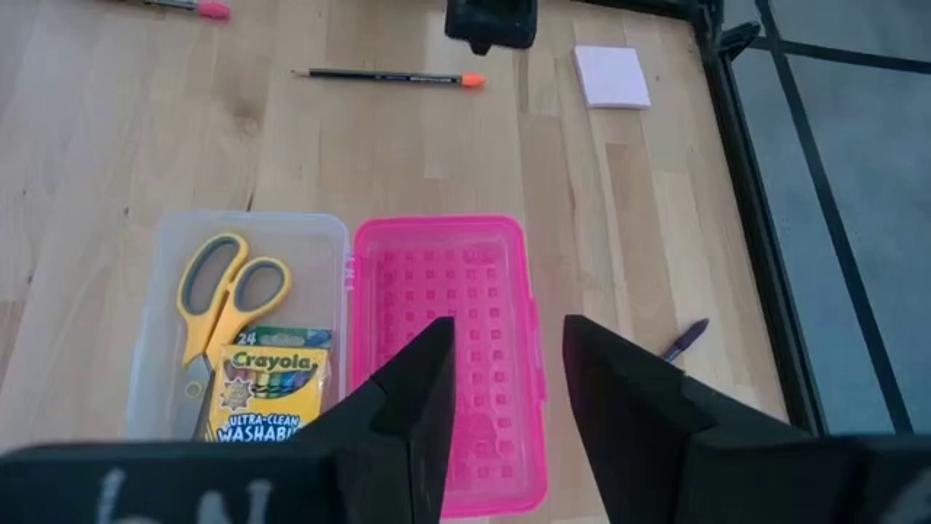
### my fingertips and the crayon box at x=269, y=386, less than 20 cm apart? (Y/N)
N

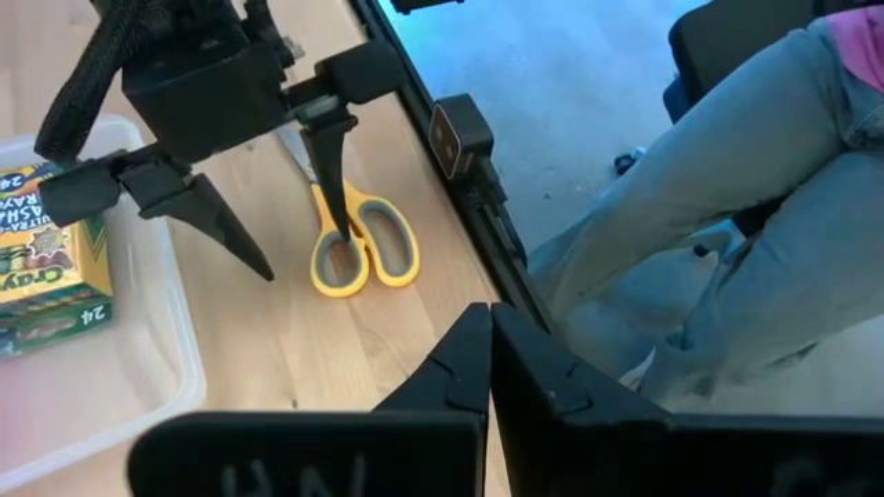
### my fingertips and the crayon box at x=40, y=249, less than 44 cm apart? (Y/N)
Y

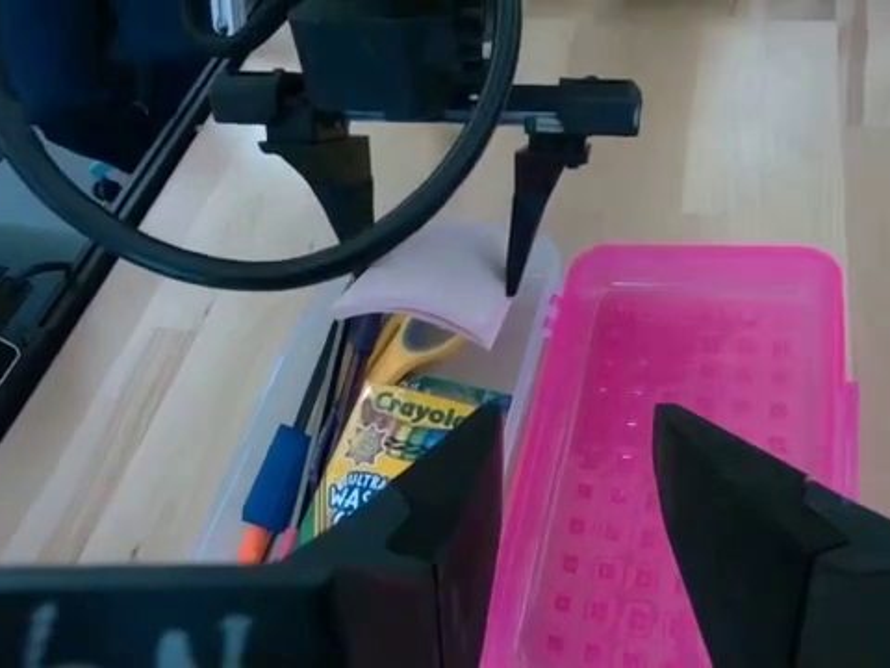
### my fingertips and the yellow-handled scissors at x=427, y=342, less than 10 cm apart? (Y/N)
N

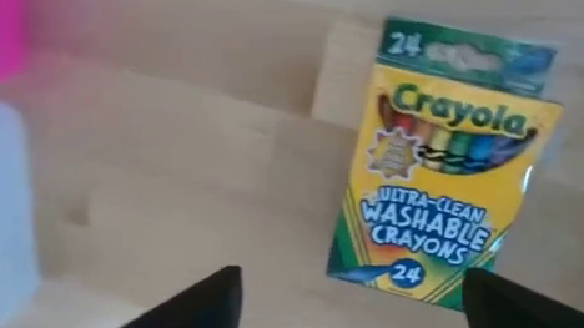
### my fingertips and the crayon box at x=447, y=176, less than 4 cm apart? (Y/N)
N

